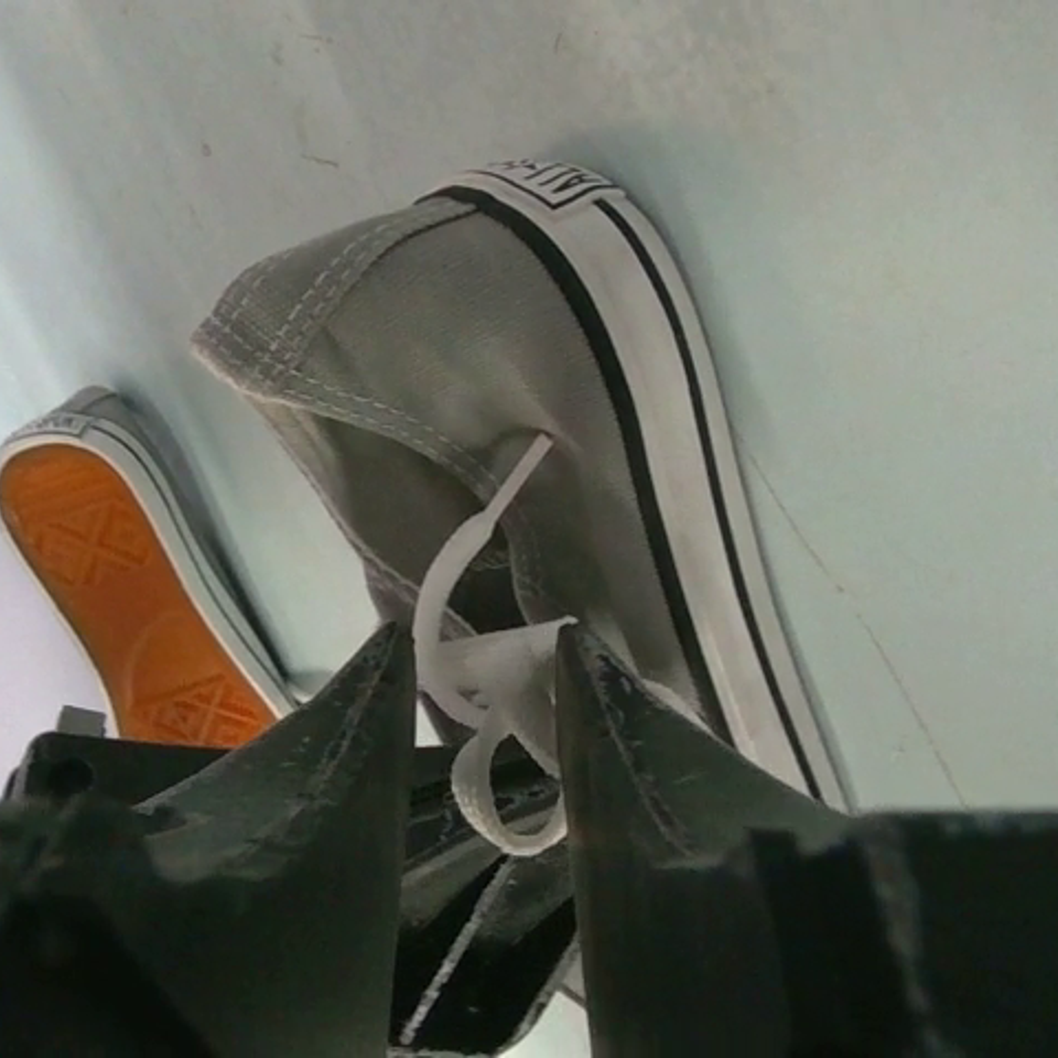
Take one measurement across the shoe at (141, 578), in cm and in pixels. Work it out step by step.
Real size ≈ 6.5 cm
Opposite edges: (67, 620), (200, 546)
Apparent size = √((200 − 67)² + (620 − 546)²) = 152 px
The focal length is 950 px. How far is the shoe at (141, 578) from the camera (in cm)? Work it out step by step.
Depth = focal length × real size ÷ apparent size = 950 × 6.5 ÷ 152 = 40.6 cm
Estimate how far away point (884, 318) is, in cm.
14.8
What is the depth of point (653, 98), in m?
0.160
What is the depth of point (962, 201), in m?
0.132
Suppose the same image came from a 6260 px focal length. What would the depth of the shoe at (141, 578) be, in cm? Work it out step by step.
Depth = focal length × real size ÷ apparent size = 6260 × 6.5 ÷ 152 = 267.7 cm
